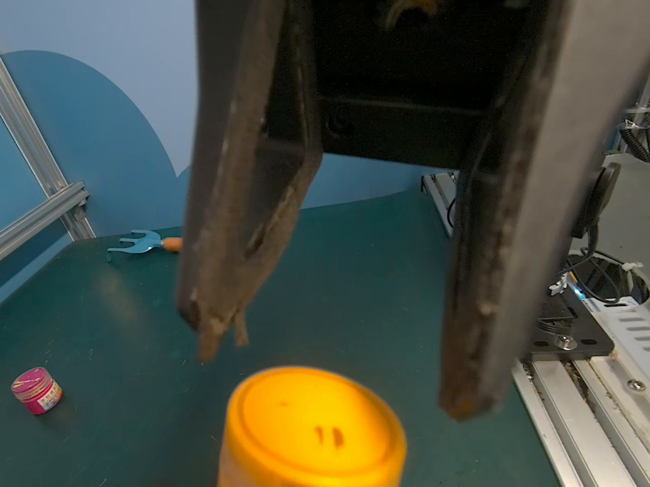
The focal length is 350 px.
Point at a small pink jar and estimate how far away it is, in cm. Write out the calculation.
Pixel: (35, 387)
Endpoints: (23, 373), (50, 408)
Span in the image = √((50 − 23)² + (408 − 373)²) = 44 px
Real span ≈ 4.3 cm
Depth = focal length × real span / span in the image = 350 × 4.3 / 44 = 34.2 cm
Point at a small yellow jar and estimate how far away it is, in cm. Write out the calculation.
Pixel: (314, 443)
Endpoints: (220, 460), (400, 480)
Span in the image = √((400 − 220)² + (480 − 460)²) = 181 px
Real span ≈ 3.2 cm
Depth = focal length × real span / span in the image = 350 × 3.2 / 181 = 6.2 cm
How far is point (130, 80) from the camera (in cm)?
56.2
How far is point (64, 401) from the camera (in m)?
0.361
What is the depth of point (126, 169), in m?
0.643
